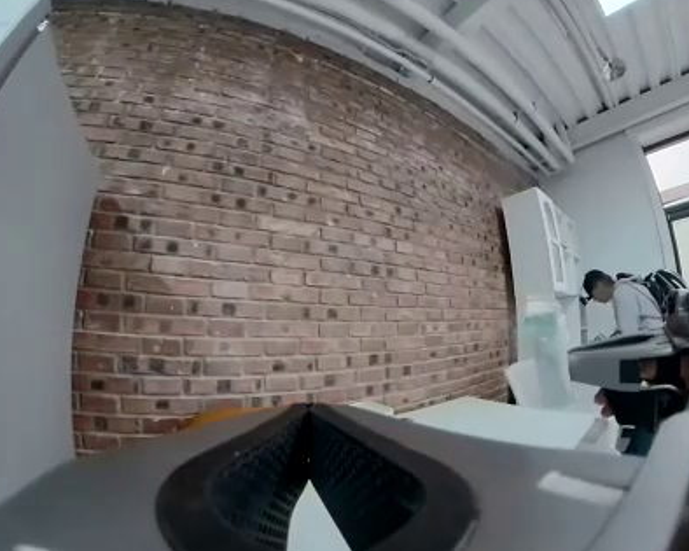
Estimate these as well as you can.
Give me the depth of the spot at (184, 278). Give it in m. 0.688 m
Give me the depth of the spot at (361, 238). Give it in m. 1.071 m
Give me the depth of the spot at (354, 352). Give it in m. 0.968 m
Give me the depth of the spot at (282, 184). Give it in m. 0.915 m
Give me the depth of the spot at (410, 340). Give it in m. 1.133 m
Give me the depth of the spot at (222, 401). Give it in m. 0.691 m
